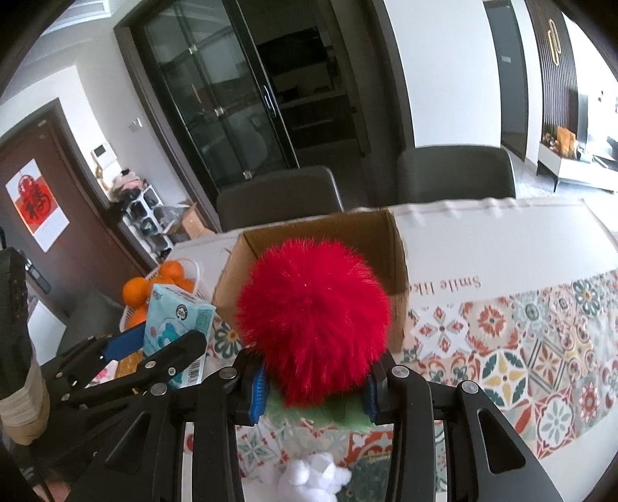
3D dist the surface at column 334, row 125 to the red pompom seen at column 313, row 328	327.6cm.
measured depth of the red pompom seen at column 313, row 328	7.8cm.
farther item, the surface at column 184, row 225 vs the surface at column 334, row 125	The surface at column 334, row 125.
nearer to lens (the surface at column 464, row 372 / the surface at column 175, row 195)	The surface at column 464, row 372.
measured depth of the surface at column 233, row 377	7.6cm.
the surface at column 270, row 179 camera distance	60.6cm.
